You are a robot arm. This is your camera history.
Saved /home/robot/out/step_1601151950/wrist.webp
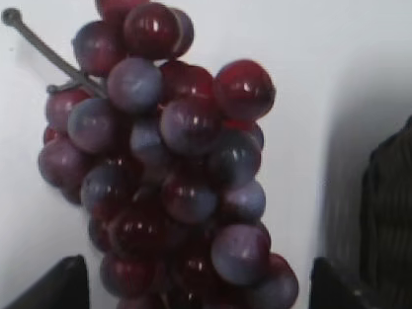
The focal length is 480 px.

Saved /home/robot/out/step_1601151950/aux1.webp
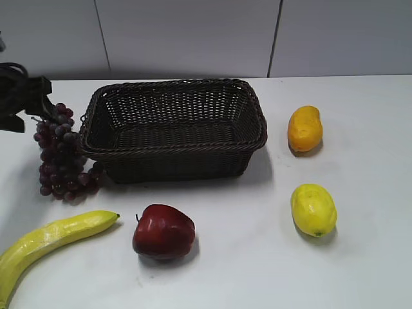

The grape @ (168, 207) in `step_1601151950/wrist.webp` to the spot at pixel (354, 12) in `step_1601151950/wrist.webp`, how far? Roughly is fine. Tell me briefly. Close to 16 cm.
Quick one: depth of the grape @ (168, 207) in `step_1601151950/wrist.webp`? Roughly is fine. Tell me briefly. About 15 cm.
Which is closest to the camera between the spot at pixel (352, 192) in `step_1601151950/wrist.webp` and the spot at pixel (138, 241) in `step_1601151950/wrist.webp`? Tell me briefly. Looks like the spot at pixel (138, 241) in `step_1601151950/wrist.webp`.
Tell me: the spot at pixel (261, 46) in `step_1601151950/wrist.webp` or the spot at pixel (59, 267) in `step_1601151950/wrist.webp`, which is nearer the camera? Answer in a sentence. That would be the spot at pixel (59, 267) in `step_1601151950/wrist.webp`.
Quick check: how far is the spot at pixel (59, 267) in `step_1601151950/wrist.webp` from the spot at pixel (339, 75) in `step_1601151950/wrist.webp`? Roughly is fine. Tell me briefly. 18 cm
